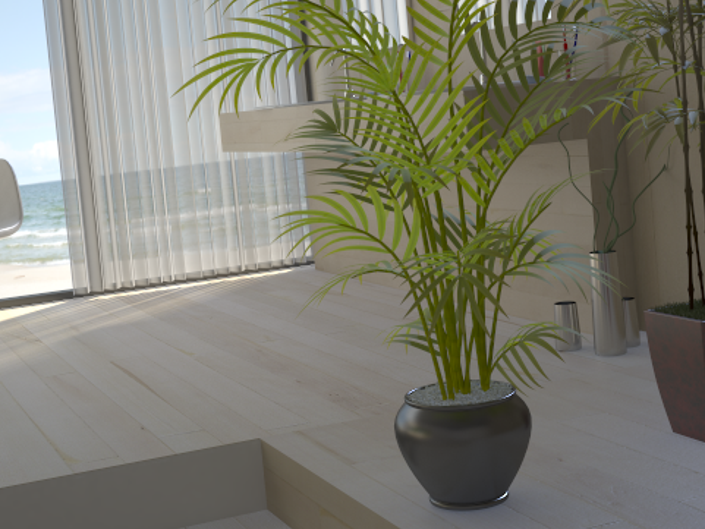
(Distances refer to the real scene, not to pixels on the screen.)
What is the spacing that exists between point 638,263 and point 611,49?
2.13ft

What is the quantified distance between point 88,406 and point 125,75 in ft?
8.19

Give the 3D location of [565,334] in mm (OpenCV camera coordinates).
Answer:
(610, 200, 3754)

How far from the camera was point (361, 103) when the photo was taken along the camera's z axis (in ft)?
7.39

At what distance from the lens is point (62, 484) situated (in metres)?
2.93

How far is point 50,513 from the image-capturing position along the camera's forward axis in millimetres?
2922

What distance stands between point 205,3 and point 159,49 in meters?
0.32

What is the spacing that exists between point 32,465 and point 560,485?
1255 mm

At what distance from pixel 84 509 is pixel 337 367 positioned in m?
1.08

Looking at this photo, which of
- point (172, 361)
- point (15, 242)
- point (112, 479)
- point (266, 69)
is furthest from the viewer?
point (15, 242)

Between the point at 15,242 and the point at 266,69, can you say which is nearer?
the point at 266,69

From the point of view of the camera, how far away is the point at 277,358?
4.06 meters

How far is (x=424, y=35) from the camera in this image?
2283 millimetres

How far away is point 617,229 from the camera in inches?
142

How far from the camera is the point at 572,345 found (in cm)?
375

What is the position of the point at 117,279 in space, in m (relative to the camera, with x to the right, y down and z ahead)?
(-1.06, 0.06, 5.87)

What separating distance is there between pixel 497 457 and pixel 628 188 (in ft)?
5.72

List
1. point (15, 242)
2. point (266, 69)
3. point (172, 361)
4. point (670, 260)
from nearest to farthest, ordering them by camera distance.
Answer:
point (670, 260) < point (172, 361) < point (266, 69) < point (15, 242)

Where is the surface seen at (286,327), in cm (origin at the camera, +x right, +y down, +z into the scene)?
(-23, 22, 461)

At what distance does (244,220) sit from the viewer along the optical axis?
6.10 m

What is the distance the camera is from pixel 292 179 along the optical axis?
6.15 meters

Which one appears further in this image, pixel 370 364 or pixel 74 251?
pixel 74 251

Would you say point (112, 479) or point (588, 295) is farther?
point (588, 295)
